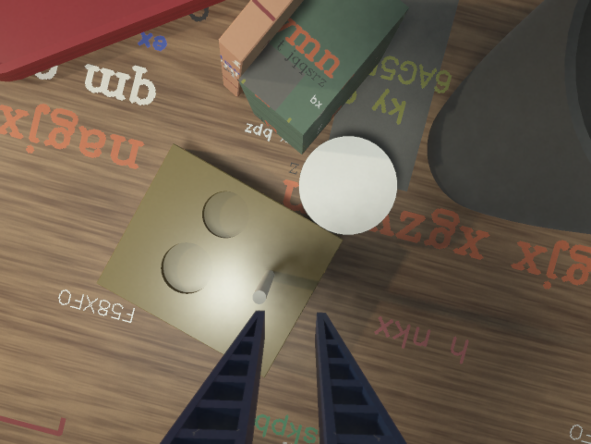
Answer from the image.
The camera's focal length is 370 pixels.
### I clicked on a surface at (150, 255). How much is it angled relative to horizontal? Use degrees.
~0 degrees

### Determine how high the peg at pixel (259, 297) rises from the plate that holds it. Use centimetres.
~5 centimetres

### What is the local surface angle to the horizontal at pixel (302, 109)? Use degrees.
~0 degrees

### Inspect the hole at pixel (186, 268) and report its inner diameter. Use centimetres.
~3 centimetres

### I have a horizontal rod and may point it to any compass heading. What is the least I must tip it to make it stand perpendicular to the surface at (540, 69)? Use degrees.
~0 degrees

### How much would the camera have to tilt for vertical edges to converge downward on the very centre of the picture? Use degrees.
~2 degrees

